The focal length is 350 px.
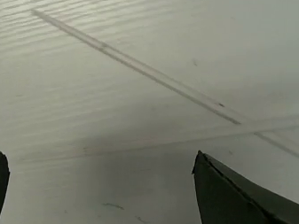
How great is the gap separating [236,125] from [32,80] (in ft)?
0.456

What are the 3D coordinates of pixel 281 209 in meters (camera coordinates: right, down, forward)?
(0.033, 0.025, 0.090)

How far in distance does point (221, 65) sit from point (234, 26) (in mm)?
25

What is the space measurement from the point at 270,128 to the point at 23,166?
170 millimetres

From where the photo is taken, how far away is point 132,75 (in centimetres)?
22.8

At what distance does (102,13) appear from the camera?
8.68 inches

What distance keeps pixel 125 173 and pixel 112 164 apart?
0.44 inches

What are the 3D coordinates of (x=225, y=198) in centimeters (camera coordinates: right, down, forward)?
(2.4, 2.8, 11.2)

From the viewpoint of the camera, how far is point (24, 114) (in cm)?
22.8

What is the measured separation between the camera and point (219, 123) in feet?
0.779

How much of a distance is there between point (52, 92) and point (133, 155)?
69 mm

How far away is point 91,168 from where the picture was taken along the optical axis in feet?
0.778

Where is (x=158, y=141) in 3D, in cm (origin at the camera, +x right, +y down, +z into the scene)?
(0.6, 2.0, 23.7)

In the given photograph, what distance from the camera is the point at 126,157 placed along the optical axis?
0.237m

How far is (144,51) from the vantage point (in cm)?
22.6

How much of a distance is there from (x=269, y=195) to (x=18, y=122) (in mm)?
177

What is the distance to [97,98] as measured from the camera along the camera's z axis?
22.9 cm

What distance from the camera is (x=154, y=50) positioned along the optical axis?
226mm
